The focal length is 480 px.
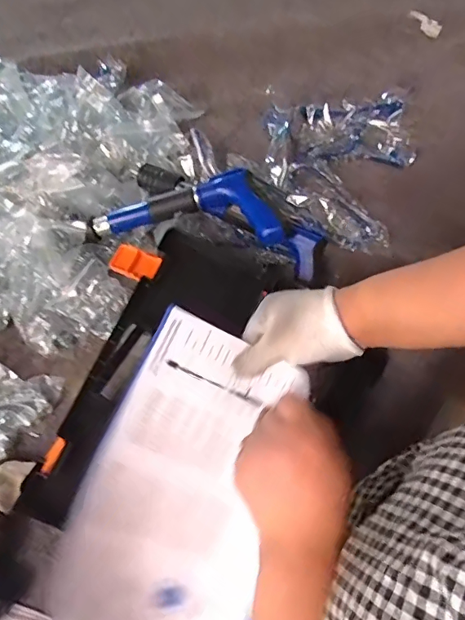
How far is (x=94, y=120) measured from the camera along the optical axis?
0.745m

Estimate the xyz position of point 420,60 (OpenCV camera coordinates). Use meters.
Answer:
(0.332, -0.440, 0.839)

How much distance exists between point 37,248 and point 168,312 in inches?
11.57

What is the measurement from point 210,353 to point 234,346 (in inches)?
0.88

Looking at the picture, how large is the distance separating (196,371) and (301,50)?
0.692 meters

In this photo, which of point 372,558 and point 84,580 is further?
point 84,580

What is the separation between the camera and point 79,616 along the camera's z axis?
380mm

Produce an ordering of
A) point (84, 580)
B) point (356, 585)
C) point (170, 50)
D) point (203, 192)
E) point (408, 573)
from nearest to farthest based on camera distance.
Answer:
1. point (408, 573)
2. point (356, 585)
3. point (84, 580)
4. point (203, 192)
5. point (170, 50)

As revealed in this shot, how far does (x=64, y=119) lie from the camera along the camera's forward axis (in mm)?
703

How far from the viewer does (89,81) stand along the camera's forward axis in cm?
70.7

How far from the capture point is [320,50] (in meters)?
0.834

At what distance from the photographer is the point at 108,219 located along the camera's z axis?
0.636 m

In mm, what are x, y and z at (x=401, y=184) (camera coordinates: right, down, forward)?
(255, -188, 715)

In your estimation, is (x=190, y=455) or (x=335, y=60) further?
(x=335, y=60)

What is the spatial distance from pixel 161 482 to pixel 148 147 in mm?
499

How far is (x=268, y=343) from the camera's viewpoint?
1.318ft

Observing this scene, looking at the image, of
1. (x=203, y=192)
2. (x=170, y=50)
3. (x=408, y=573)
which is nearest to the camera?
(x=408, y=573)

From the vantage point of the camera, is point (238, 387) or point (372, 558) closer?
point (372, 558)

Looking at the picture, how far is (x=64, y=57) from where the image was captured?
2.751 feet

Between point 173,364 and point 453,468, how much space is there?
0.773 ft

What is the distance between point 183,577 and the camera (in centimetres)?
41.6

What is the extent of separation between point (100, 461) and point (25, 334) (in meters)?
0.281

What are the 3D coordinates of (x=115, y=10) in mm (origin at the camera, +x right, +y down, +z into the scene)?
(-221, -566, 898)
